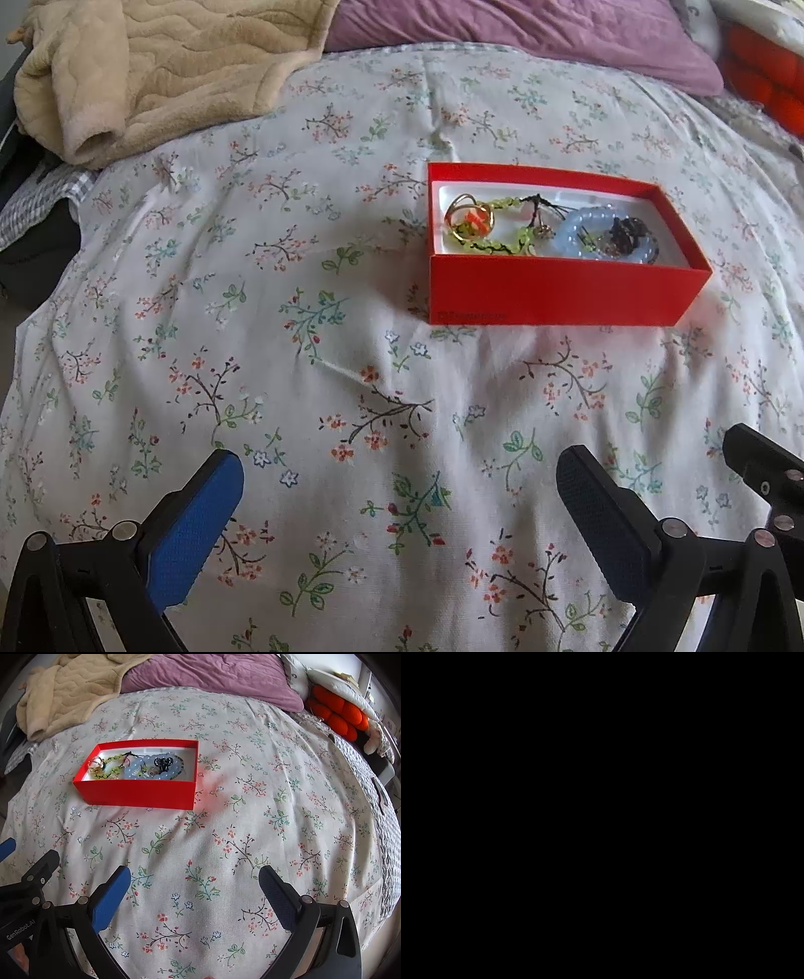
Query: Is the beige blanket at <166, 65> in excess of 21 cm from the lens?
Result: Yes
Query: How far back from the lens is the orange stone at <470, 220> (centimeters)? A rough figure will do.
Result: 21 cm
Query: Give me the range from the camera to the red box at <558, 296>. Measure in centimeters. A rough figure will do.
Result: 20 cm
